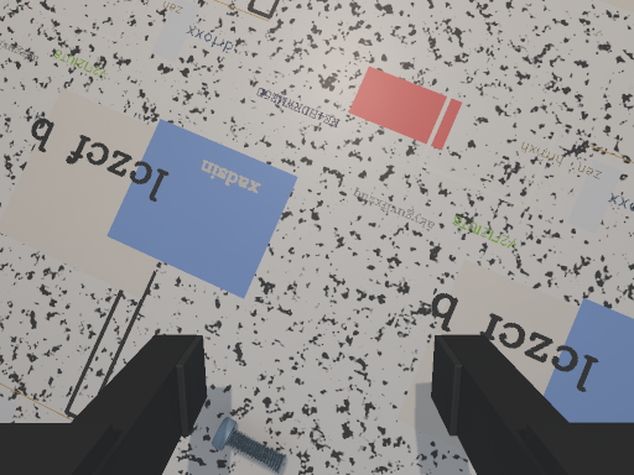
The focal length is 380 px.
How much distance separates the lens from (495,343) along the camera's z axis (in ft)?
0.534

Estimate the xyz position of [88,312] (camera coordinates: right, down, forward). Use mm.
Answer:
(-106, 35, 175)

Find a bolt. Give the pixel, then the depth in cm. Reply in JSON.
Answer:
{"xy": [247, 445], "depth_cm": 15.8}

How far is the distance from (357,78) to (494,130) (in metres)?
0.066

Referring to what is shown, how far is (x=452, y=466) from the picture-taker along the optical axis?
161mm

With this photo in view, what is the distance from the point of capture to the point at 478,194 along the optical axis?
16.7cm

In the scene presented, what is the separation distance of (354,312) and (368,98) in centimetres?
9.8

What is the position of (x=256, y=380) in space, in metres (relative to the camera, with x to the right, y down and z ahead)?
(-0.027, 0.064, 0.169)

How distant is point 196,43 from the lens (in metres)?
0.180

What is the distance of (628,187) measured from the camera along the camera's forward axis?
0.536 ft

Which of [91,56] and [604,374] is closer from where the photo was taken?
[604,374]

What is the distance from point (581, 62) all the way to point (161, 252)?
0.683ft

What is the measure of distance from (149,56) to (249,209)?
90 millimetres

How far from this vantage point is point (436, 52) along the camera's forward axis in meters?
0.172

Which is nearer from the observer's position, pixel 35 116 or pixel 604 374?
pixel 604 374

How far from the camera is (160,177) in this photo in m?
0.177

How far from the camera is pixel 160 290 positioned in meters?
0.174
